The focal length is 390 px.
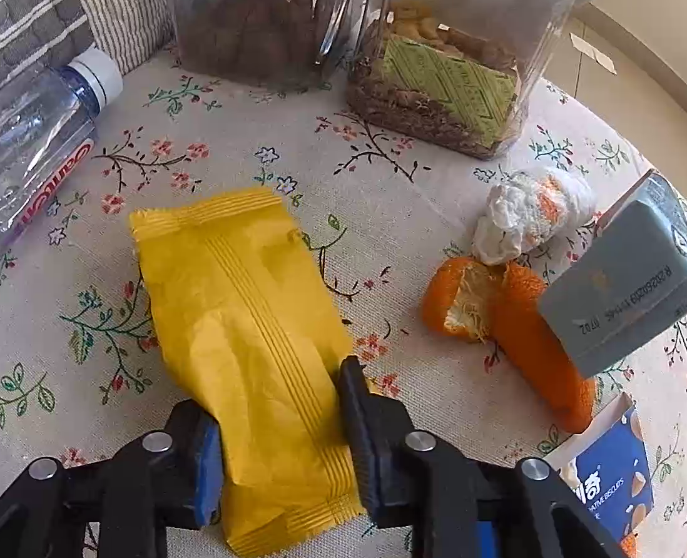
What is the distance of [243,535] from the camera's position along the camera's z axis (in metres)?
0.092

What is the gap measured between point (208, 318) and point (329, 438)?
45mm

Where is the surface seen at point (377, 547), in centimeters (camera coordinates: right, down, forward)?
(1.5, 9.2, 11.0)

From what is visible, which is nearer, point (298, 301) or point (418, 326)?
point (298, 301)

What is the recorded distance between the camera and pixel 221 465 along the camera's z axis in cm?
8.3

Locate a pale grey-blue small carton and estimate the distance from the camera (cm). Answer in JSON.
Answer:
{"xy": [624, 286], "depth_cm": 8.6}

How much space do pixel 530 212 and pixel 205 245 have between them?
0.390ft

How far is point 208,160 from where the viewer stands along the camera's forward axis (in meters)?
0.159

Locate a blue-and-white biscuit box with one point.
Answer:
[605,474]

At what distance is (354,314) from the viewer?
14.1 cm

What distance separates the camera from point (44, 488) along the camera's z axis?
2.01 inches

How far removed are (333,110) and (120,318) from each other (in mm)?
139

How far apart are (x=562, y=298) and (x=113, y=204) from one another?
0.175 m

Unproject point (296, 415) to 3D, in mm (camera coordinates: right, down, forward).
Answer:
(-12, 35, 95)

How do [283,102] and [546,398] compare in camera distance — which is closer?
[546,398]

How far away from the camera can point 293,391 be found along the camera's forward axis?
9.7cm

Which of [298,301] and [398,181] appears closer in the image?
[298,301]

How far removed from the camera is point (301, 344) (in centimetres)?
10.1

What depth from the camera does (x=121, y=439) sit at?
0.358ft

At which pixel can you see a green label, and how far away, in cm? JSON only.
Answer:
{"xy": [448, 88], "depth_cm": 16.1}
